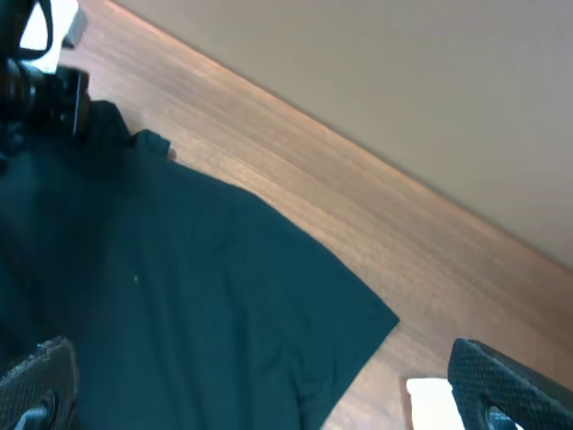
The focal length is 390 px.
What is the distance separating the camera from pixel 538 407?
0.067 meters

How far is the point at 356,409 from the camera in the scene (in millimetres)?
434

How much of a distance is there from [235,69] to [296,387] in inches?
17.65

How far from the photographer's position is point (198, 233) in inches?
17.94

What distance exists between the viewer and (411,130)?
540 mm

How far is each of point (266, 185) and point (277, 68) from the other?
171 millimetres

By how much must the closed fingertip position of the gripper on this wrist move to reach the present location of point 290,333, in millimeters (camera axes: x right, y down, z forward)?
(8, 101, 347)

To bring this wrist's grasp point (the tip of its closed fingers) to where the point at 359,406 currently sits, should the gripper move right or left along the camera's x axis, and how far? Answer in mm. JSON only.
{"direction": "right", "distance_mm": 86}

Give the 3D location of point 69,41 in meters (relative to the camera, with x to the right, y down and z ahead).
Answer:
(-0.214, -0.171, 0.370)

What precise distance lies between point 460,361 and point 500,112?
45.1 cm

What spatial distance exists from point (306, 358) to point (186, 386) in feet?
0.434

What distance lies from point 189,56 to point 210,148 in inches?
6.47

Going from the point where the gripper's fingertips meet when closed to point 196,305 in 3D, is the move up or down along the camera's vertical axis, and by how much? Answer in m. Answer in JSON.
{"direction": "down", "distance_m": 0.065}

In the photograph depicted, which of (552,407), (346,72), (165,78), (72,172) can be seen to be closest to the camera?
(552,407)

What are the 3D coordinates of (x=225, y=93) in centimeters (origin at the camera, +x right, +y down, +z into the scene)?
(-9.1, -17.8, 56.5)

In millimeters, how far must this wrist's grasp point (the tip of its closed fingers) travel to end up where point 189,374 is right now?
336

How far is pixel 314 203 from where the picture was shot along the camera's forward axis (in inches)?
20.97

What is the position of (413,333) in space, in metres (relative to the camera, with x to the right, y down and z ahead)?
(0.161, 0.151, 0.497)

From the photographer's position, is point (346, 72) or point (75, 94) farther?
point (346, 72)

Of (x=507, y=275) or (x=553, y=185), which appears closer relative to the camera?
(x=553, y=185)

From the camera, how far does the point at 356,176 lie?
1.891ft

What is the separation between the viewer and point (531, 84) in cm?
41.8

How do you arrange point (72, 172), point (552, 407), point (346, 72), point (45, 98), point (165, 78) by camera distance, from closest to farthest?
point (552, 407), point (45, 98), point (72, 172), point (346, 72), point (165, 78)

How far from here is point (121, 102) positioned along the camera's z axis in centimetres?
50.4

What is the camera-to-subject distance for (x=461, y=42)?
412mm

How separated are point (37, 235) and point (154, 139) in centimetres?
17.4

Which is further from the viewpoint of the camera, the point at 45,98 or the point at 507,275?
the point at 507,275
